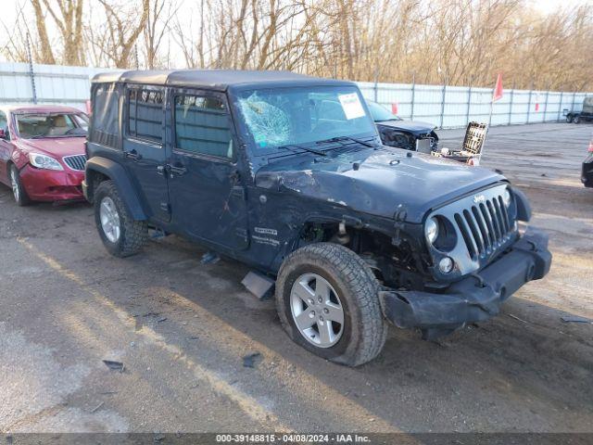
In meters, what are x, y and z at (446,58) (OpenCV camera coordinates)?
(11.03, -12.05, 35.88)

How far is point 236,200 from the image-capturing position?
3.96m

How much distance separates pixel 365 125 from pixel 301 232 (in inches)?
64.6

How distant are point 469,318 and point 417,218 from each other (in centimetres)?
70

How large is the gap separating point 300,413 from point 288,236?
1270 mm

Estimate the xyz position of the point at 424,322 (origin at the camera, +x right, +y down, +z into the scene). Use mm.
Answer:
(773, 600, 2934)

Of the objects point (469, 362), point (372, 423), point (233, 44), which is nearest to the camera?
point (372, 423)

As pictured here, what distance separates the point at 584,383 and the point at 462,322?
103 centimetres

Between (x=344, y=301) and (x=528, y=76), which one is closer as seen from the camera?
(x=344, y=301)

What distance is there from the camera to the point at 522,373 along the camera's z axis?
11.1 ft

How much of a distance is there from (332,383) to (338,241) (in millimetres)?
1031

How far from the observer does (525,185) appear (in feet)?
34.0

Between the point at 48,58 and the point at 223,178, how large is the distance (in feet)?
62.6

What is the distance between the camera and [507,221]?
382 centimetres

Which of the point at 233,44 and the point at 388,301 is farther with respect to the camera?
the point at 233,44

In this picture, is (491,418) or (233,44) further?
(233,44)

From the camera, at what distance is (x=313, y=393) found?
3.17 m

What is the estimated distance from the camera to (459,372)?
3396mm

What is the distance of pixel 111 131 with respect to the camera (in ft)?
17.8

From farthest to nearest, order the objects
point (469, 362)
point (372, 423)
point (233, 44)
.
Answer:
point (233, 44), point (469, 362), point (372, 423)

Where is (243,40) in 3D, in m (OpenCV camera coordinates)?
(-2.36, -8.05, 21.52)

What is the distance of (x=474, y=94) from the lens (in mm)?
27578

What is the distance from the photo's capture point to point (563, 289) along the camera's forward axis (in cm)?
478
